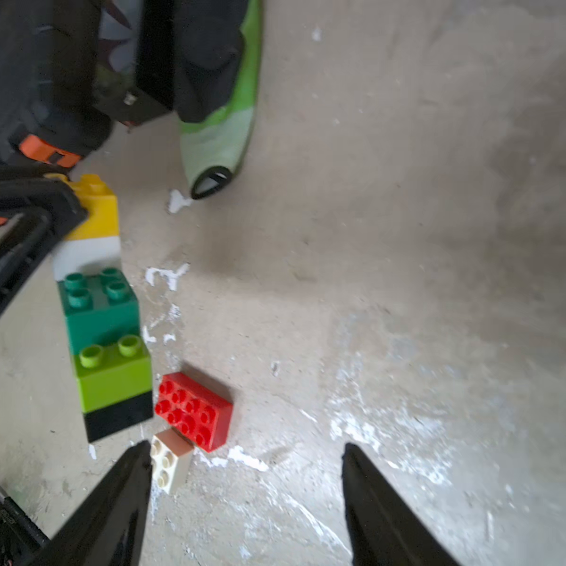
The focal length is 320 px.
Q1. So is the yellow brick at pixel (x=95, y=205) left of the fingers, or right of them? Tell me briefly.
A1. I'd say left.

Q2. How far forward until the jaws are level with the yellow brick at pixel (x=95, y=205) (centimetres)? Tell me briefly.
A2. 8.8 cm or so.

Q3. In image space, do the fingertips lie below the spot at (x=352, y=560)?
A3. No.

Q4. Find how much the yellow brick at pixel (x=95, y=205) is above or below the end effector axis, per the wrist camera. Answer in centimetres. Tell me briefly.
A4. Jog 5.0 cm up.

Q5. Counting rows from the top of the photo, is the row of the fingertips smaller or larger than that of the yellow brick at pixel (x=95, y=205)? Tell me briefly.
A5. The row number is larger for the fingertips.

